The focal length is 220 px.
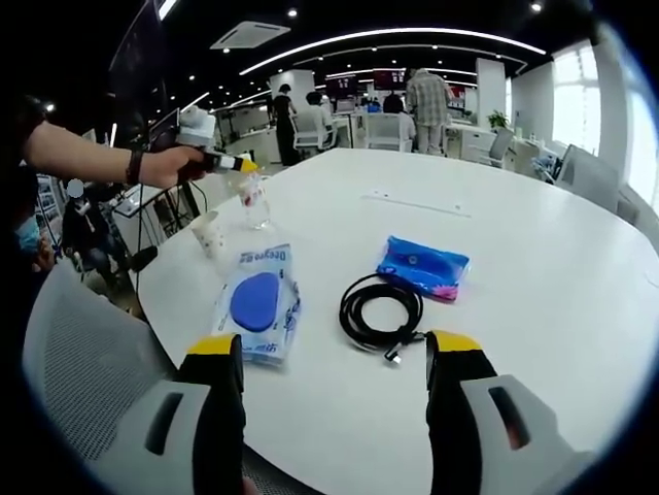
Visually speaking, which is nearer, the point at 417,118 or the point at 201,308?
the point at 201,308

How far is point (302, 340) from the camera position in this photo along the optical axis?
245 mm

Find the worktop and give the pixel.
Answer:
(535, 258)

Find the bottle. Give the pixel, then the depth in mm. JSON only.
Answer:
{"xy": [253, 201], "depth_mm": 443}

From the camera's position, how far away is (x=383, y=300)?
28.4 cm

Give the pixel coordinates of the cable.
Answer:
(381, 312)

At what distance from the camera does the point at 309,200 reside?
58.4 cm

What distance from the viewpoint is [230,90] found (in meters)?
4.391

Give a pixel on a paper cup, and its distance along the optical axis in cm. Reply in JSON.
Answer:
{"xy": [207, 235], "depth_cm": 38.4}

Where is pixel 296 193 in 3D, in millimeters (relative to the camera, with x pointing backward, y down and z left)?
(-645, -155, 111)

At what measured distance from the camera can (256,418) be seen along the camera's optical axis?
0.162 m

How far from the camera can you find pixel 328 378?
0.201 m

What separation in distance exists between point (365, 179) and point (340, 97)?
10.588 ft

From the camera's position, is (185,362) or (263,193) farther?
(263,193)

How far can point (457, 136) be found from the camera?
7.510 feet

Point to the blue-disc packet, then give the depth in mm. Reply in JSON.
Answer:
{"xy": [256, 305], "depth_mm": 286}

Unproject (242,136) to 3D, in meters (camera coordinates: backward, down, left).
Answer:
(-4.676, -2.708, 2.264)

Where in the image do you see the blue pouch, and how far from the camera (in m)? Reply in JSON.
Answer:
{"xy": [422, 266], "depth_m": 0.303}

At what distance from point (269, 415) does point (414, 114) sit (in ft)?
9.061

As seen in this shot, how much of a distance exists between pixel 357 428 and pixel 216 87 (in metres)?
6.761

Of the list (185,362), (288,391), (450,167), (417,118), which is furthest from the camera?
(417,118)

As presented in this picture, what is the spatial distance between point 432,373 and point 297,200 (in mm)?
572

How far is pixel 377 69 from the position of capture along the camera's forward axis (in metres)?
2.348
